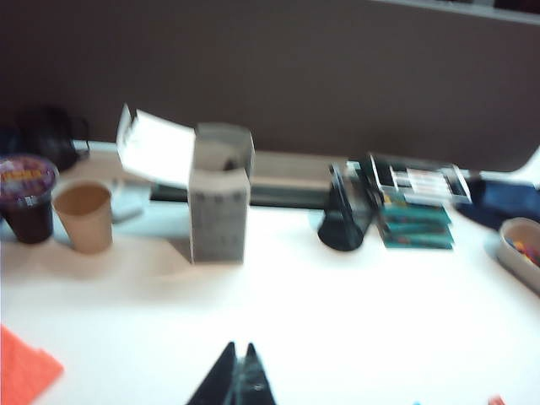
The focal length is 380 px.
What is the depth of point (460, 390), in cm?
50.3
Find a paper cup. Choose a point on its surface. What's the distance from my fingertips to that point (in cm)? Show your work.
Where the fingertips would meet: pixel (239, 357), depth ≈ 9.5 cm
Paper cup: pixel (81, 206), depth ≈ 55.9 cm
Forward = object depth - fingertip depth = 55.9 - 9.5 = 46.4 cm
Right of the fingertips ≈ -27.5 cm
Down from the fingertips ≈ -3.4 cm
Straight-line distance = √(forward² + right² + down²) = √(46.4² + (-27.5)² + (-3.4)²) = 54.0 cm
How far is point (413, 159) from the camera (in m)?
0.808
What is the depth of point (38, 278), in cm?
53.4
